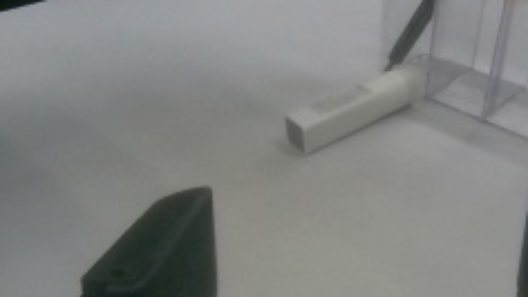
Q: Would a ruler show the white marker as wider than 2 inches?
A: Nope
Q: i need the depth for the white marker
Use inches.
A: Approximately 10.7 inches
